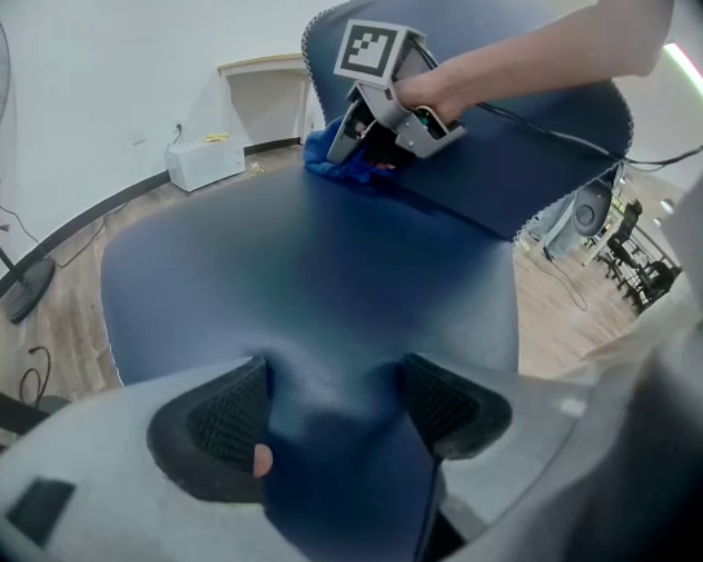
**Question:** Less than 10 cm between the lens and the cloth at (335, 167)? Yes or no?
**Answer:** no

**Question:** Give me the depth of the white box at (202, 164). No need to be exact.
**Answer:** 85 cm

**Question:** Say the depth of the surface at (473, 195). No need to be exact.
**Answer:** 24 cm

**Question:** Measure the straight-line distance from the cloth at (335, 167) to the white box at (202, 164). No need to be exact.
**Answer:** 117 cm

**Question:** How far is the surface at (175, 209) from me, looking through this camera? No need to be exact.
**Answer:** 16 cm

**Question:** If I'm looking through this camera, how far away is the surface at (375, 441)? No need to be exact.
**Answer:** 9 cm

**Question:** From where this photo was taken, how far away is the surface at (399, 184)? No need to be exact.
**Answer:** 29 cm

